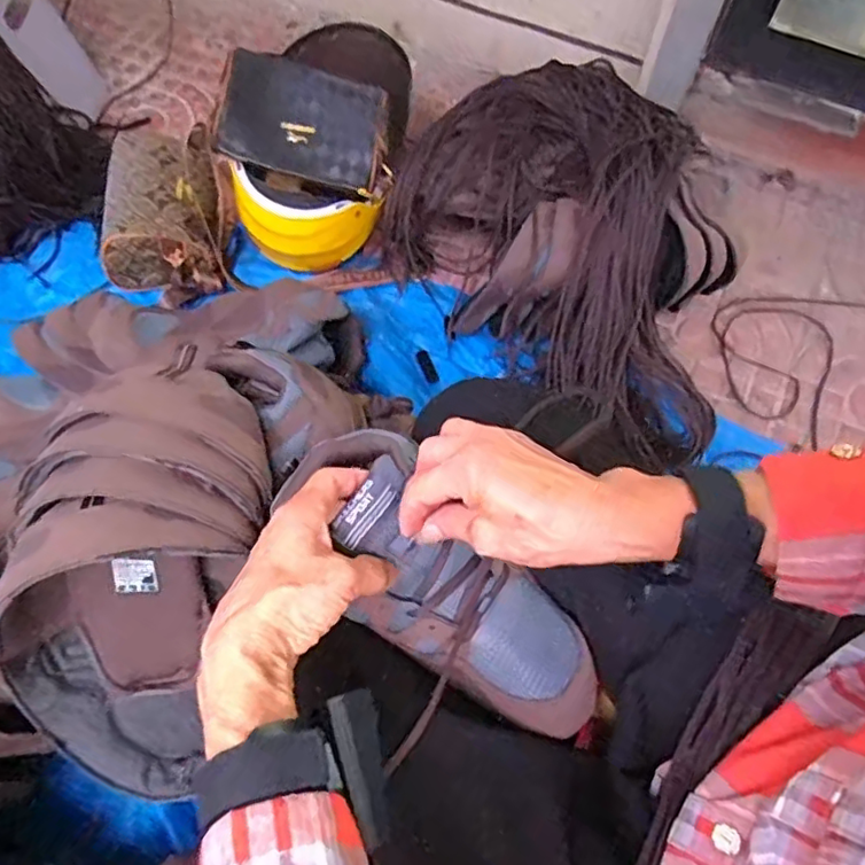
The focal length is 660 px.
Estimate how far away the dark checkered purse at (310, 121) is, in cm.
88.5
